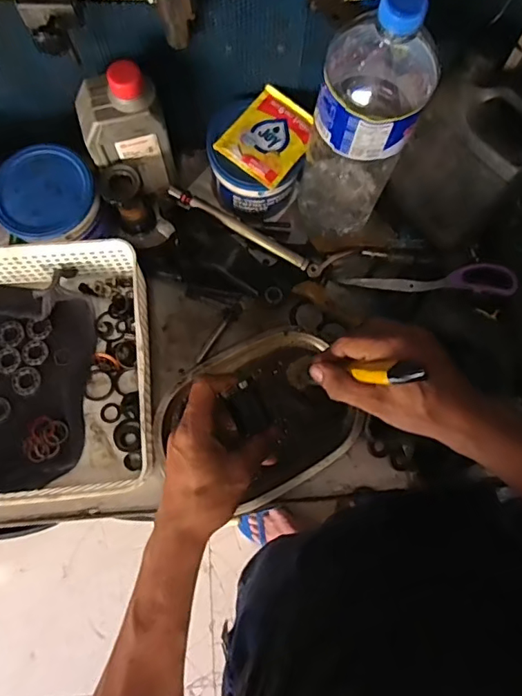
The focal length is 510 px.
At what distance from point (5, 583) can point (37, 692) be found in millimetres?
258

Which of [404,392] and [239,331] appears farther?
[239,331]

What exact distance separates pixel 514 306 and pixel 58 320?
49.8 centimetres

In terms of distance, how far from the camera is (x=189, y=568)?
416mm

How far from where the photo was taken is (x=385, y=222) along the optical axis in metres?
0.63

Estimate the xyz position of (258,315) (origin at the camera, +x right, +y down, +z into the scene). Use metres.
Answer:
(-0.003, -0.039, 0.595)

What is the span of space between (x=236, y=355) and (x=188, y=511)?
0.19 metres

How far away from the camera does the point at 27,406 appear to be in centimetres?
55.3

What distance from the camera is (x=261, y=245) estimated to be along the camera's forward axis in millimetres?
587

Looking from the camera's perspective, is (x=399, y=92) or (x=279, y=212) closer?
(x=399, y=92)

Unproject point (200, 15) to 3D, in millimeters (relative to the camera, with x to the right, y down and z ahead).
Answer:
(-54, -298, 442)

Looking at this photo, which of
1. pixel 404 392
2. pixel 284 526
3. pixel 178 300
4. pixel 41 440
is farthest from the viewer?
pixel 284 526

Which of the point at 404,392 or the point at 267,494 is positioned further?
the point at 267,494

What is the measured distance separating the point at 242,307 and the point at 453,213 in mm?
254

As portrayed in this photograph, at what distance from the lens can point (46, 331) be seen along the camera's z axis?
1.872ft

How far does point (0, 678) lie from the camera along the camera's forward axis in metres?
1.29

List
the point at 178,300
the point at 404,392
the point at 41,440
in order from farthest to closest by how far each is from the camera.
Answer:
the point at 178,300
the point at 41,440
the point at 404,392

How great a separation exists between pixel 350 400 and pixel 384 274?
0.22m

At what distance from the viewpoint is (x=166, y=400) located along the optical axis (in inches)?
21.33

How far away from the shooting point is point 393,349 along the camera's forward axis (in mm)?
415

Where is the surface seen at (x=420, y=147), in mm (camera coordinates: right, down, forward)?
(169, -212, 526)

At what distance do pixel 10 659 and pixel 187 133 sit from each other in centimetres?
132.5

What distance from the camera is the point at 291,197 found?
61.7 cm
